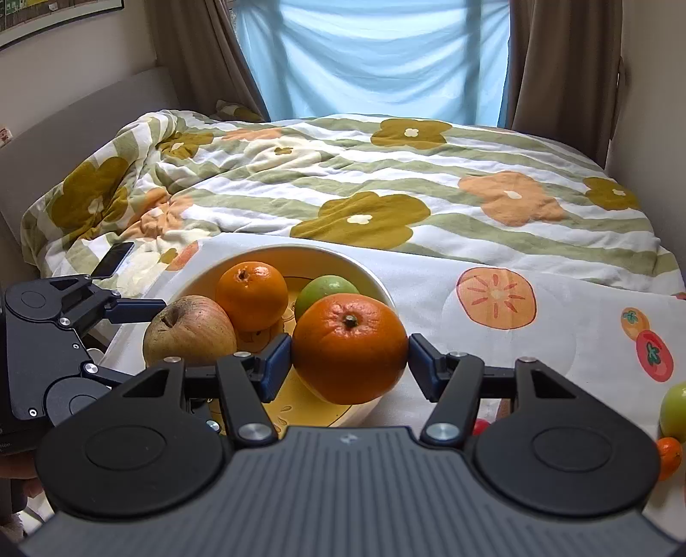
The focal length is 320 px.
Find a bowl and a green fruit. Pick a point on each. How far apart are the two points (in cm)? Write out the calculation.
Bowl: pixel (296, 405), depth ~ 21.0 cm
Green fruit: pixel (327, 285), depth ~ 22.9 cm
Gap across the image ~ 8.8 cm
Depth gap = 22.9 - 21.0 = 1.9 cm
Total distance = sqrt(gap across the image**2 + depth gap**2) = sqrt(8.8**2 + 1.9**2) = 9.0 cm
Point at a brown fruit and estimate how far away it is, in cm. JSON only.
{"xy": [194, 329], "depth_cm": 18.7}
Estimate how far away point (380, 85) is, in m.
1.330
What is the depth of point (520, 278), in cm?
29.3
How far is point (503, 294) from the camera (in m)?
0.279
